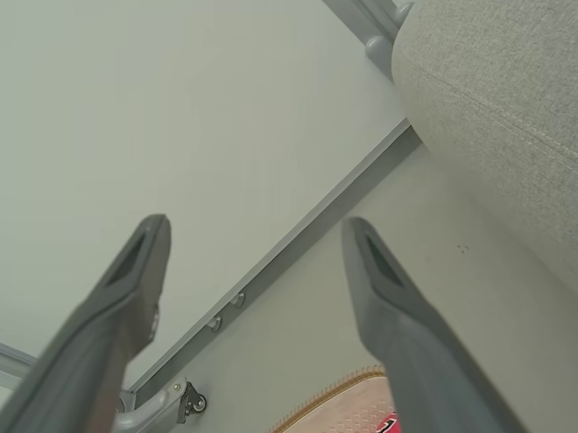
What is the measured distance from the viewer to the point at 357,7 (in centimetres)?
68.3

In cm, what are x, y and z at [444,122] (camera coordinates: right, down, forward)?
(13.1, -8.0, 37.4)

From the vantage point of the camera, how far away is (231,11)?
64.3 centimetres

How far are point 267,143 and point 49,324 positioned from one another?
610 millimetres

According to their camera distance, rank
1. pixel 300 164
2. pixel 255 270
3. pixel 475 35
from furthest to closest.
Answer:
pixel 255 270
pixel 300 164
pixel 475 35

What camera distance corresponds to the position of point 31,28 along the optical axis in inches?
23.14

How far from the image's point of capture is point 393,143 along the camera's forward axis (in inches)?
35.41

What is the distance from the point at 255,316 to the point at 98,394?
905mm

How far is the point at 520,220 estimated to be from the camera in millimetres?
328

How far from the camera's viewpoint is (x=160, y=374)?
106.0 cm

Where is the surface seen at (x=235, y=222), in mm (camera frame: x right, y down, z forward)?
(-107, 13, 847)

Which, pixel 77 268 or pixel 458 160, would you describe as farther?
pixel 77 268

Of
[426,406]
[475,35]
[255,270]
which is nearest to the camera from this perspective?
[426,406]

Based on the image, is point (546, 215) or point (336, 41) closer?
point (546, 215)

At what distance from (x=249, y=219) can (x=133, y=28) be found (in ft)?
1.331

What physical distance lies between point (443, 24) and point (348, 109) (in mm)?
399

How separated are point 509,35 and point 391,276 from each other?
0.283 m

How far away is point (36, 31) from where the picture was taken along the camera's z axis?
0.590m

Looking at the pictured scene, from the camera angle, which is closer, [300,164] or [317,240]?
[300,164]

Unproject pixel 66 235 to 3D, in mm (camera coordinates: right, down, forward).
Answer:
(-426, 38, 781)

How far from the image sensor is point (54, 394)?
62 millimetres

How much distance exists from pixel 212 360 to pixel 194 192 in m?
0.420

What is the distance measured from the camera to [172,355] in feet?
3.299
